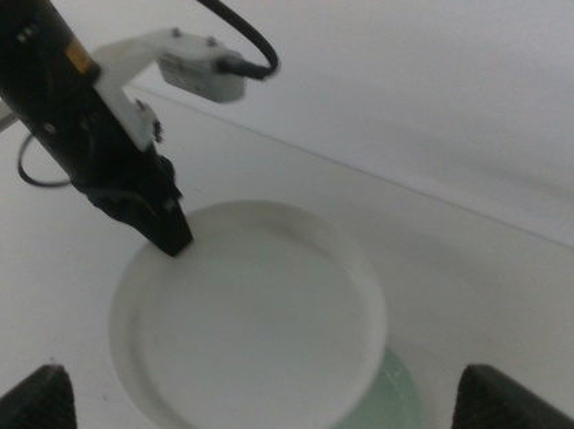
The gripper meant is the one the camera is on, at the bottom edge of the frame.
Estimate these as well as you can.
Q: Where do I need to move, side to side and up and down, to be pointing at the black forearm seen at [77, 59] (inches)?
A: 4 inches to the left; 2 inches up
